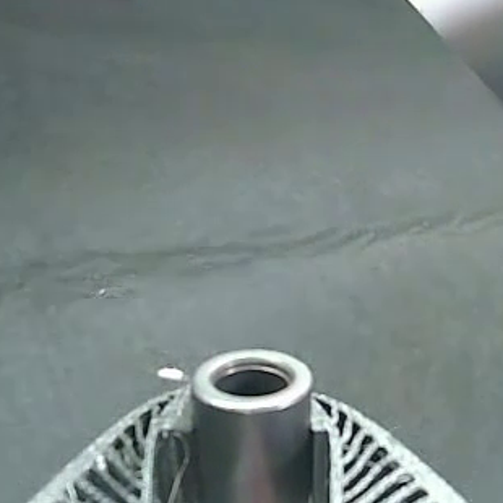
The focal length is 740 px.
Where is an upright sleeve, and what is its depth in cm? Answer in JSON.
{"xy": [250, 469], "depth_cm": 11.8}
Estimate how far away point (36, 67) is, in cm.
34.7
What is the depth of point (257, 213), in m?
0.342
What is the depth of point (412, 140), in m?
0.451
